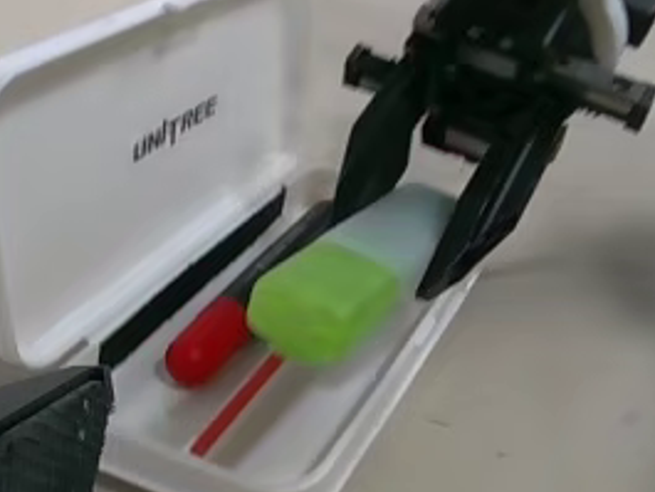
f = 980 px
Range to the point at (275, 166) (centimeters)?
40.5 cm or so.

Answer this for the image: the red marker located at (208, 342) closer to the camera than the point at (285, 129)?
Yes.

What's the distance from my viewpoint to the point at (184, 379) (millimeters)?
About 304 mm.

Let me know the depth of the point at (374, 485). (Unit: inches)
11.3 in.

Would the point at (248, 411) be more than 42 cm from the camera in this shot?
No.

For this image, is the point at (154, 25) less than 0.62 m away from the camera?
Yes.

